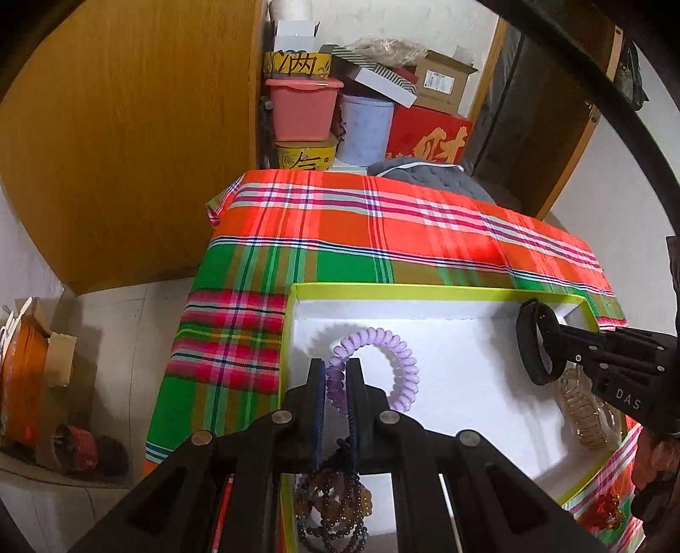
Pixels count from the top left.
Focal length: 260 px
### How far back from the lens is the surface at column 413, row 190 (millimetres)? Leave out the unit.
270

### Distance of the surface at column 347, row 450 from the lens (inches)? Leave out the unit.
4.2

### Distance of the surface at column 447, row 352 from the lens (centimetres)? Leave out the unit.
15.6

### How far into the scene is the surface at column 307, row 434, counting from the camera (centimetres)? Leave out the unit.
7.4

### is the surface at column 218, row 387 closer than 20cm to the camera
yes

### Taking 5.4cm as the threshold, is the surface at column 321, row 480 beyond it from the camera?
yes

